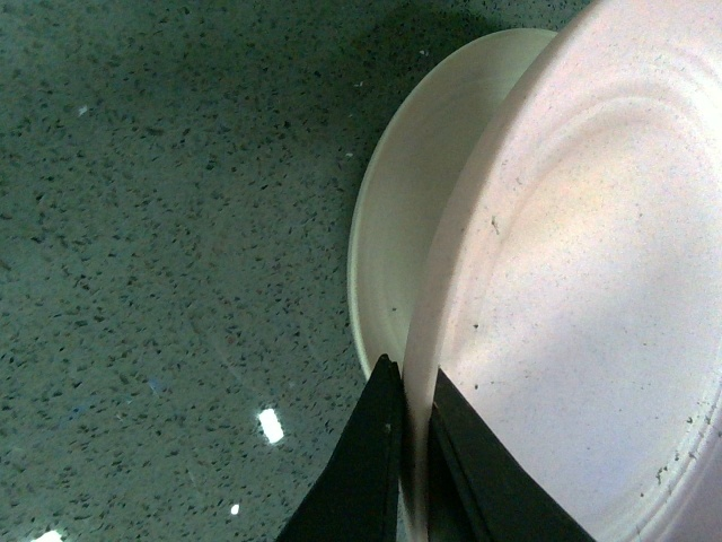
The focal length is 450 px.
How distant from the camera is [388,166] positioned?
7.11 inches

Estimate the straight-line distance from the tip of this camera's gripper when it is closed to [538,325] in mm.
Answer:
49

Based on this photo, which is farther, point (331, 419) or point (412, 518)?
point (331, 419)

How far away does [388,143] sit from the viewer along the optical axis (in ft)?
0.588

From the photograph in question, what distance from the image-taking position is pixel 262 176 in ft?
0.576

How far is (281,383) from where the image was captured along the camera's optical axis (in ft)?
0.614

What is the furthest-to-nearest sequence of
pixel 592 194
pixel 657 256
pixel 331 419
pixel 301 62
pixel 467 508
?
pixel 331 419
pixel 301 62
pixel 657 256
pixel 592 194
pixel 467 508

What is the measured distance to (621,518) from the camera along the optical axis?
166 millimetres

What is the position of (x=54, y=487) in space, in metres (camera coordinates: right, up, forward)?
(-0.104, -0.071, 0.151)

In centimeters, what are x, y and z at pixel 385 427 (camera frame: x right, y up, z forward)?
(0.4, -2.5, 7.5)

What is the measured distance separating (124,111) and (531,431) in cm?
16.7

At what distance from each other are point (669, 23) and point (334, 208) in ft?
0.405

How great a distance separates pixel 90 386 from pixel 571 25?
6.76 inches

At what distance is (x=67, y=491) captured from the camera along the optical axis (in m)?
0.153

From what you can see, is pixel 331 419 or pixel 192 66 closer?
pixel 192 66

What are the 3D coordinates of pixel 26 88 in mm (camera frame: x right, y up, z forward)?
(-104, 59, 139)

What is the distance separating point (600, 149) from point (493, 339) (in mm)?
65

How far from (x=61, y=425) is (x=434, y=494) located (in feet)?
0.437

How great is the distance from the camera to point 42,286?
145 mm

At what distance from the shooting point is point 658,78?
0.128m

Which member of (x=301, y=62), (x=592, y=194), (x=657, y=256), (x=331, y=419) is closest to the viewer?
(x=592, y=194)

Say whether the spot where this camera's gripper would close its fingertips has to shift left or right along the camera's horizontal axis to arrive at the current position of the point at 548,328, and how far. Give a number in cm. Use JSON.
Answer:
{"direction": "right", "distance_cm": 4.5}

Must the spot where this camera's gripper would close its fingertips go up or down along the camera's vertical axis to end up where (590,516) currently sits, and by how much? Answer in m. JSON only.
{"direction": "down", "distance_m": 0.062}

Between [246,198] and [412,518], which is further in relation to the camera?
[246,198]

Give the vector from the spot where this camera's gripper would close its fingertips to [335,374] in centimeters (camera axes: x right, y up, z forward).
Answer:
(-2.0, -2.1, 9.7)

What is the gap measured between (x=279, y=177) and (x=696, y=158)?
5.96 inches

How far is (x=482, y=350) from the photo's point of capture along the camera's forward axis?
117mm
